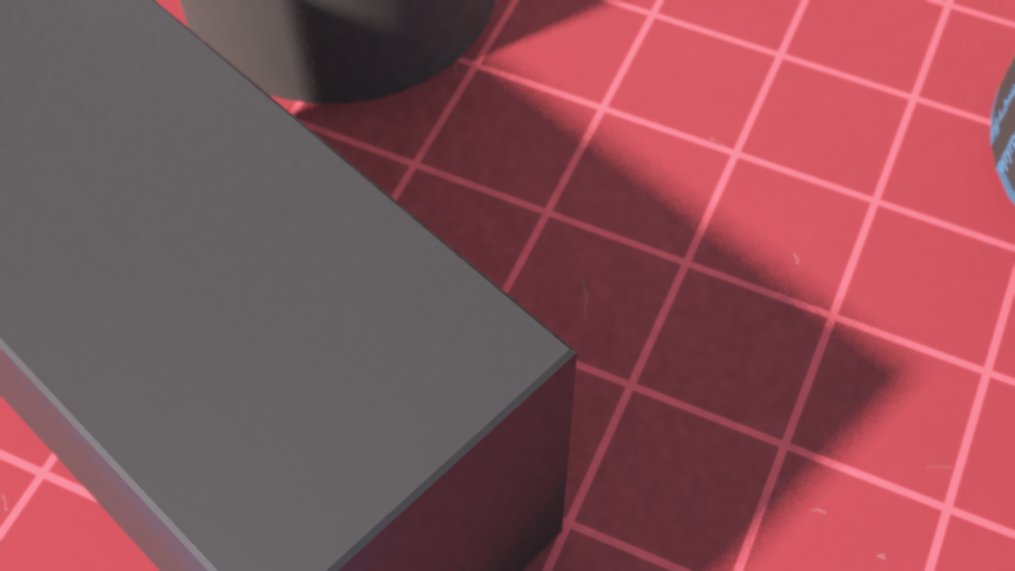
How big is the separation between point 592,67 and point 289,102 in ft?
0.229

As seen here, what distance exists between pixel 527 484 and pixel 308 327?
45mm

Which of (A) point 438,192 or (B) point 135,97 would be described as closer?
(B) point 135,97

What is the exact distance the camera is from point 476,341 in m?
0.185

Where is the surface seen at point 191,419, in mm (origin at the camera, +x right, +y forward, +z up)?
(-43, 178, -18)

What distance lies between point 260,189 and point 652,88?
0.413 feet

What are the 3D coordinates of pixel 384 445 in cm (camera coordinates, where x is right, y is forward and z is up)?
(-1.6, 17.6, -2.1)

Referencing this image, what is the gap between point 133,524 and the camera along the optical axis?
0.212 m

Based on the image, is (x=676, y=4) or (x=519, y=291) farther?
(x=676, y=4)

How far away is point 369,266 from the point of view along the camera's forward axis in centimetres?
19.1

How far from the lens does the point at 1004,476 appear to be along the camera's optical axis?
0.248m

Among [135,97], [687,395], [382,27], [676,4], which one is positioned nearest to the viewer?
[135,97]

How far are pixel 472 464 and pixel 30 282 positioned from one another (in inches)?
2.73

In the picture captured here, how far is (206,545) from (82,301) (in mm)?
43

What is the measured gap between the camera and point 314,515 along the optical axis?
171mm

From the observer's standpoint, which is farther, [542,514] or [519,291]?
[519,291]

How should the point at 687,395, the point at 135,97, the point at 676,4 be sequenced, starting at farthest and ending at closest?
the point at 676,4 → the point at 687,395 → the point at 135,97

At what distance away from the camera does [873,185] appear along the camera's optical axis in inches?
11.19

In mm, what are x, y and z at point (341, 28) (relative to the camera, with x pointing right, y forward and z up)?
(-35, 277, 54)

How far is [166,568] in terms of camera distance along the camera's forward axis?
0.725 feet

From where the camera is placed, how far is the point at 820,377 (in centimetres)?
25.9

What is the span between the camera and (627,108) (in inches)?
11.65

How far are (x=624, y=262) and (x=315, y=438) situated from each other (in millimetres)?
112
